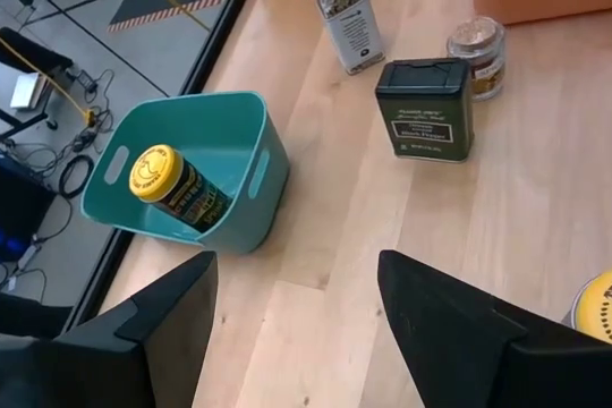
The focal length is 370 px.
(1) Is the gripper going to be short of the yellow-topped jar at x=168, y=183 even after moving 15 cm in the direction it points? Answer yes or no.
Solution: yes
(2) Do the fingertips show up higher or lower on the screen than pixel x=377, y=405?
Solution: higher
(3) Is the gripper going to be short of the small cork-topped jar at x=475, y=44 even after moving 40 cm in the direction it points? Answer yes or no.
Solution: no
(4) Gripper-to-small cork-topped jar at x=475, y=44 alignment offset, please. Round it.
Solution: right: 15 cm / up: 8 cm
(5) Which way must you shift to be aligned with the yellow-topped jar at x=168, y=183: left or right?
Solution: left
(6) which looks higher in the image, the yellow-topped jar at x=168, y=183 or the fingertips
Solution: the yellow-topped jar at x=168, y=183
